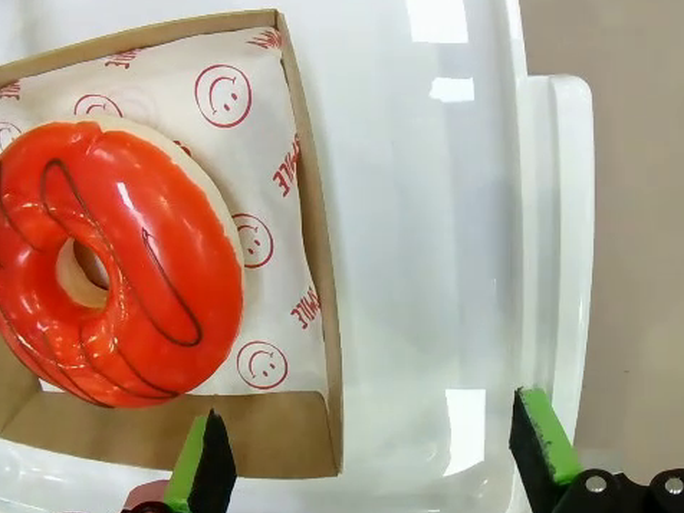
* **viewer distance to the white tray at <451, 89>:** 132 mm
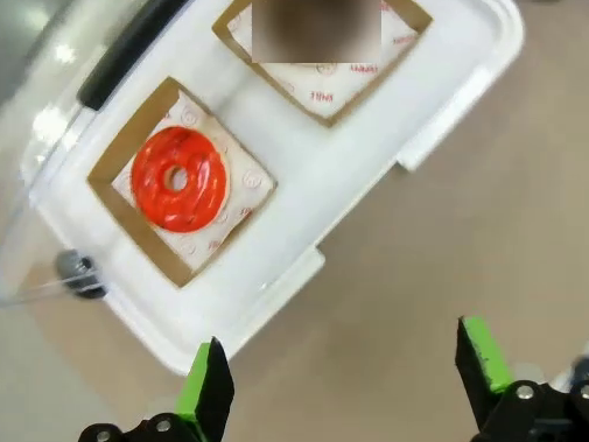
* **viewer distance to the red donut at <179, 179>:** 356 mm
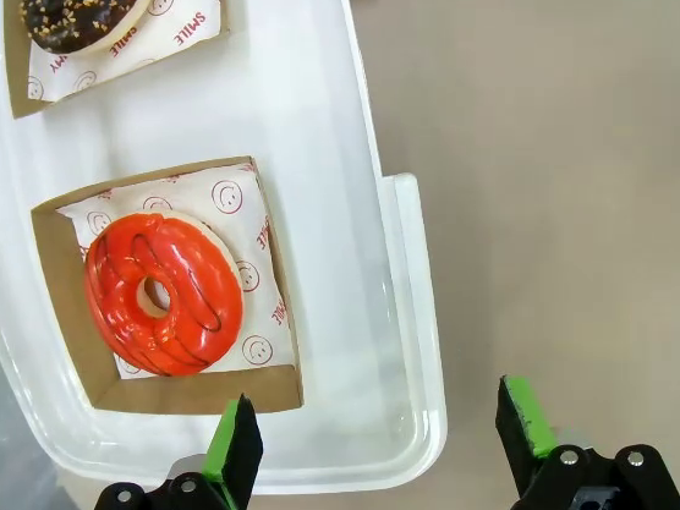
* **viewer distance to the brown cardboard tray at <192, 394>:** 240 mm
